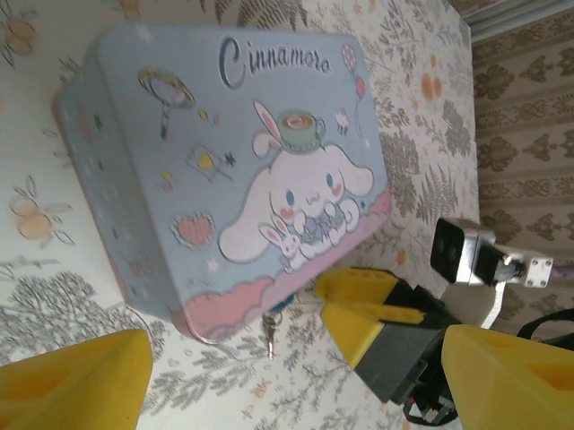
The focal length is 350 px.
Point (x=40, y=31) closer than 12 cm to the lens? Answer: No
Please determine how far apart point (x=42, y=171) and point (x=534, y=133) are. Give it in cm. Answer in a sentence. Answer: The vector from point (x=42, y=171) to point (x=534, y=133) has a length of 73.6 cm.
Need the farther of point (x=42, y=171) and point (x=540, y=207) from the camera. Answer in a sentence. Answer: Comparing point (x=42, y=171) with point (x=540, y=207), the object at greater depth is point (x=540, y=207).
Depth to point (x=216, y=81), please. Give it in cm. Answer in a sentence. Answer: Point (x=216, y=81) is at a depth of 15.0 cm.
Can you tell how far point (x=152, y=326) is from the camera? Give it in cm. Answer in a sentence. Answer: Relative to the camera, point (x=152, y=326) sits at a depth of 20.1 cm.
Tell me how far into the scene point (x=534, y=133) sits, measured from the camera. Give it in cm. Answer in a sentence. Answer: Looking through the camera, point (x=534, y=133) is about 62.6 cm away.
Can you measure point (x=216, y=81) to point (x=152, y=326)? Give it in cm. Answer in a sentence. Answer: Point (x=152, y=326) lies at a distance from point (x=216, y=81) of about 14.1 cm.
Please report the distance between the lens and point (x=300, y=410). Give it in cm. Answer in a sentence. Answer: From the lens, point (x=300, y=410) is about 28.5 cm away.
